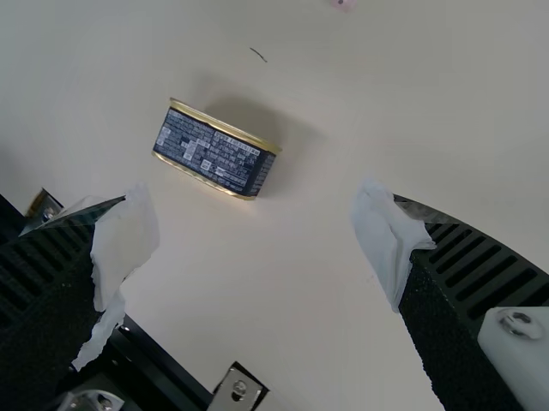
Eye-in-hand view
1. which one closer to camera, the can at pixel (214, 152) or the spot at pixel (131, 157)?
The can at pixel (214, 152).
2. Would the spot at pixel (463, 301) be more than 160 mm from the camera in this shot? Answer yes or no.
No.
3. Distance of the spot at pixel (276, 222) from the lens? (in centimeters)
30.4 cm.
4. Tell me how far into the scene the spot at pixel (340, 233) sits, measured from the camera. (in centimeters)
29.0 cm.
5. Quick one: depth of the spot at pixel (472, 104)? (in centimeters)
26.7 cm.
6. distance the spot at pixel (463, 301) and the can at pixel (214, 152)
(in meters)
0.221 m.
